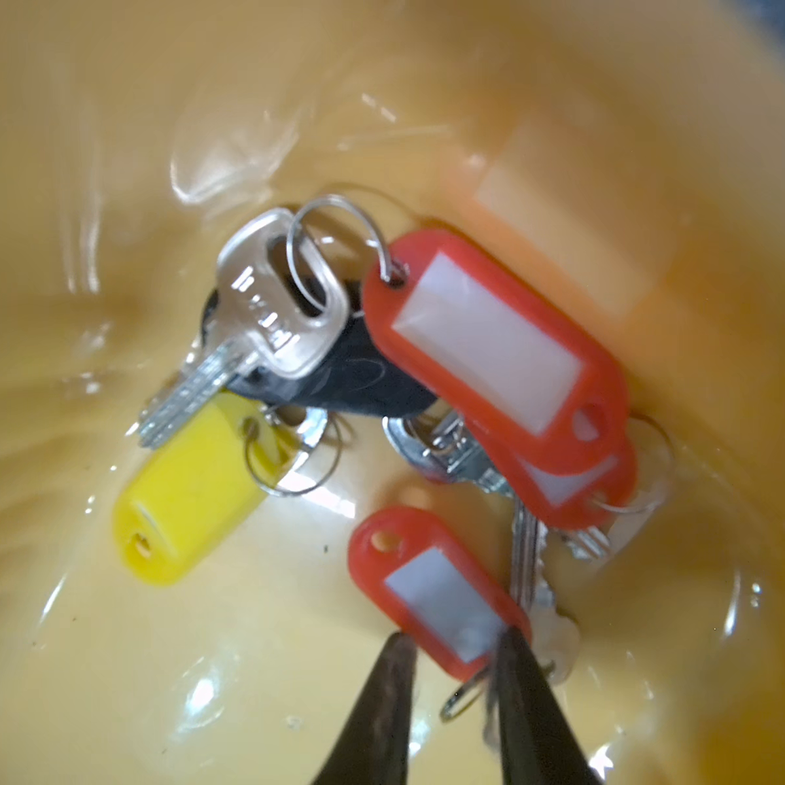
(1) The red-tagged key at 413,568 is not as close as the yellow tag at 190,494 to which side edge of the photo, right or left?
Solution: Left.
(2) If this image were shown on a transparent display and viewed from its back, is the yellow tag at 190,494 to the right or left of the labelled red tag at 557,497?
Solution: Right.
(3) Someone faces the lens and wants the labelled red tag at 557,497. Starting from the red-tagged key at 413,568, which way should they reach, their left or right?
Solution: Left.
